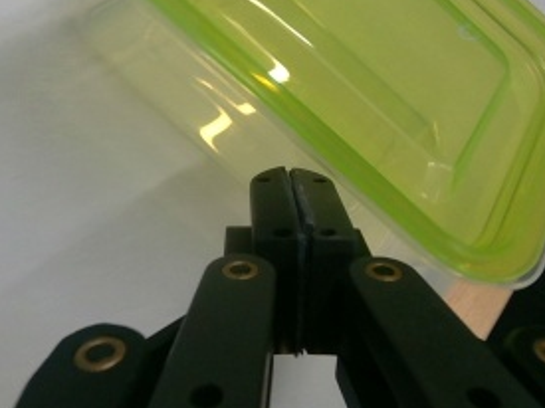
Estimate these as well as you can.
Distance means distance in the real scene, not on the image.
<question>How far does the point at <377, 343> sit from the point at <169, 262>?</question>
<answer>Roughly 9.8cm in a straight line.</answer>
<question>Would you say the point at <177, 278> lies more than 20cm from where the camera is? (Y/N)</question>
<answer>N</answer>
<question>Along the viewing direction, how far away is the point at <236, 306>?</question>
<answer>6.6cm, roughly.</answer>
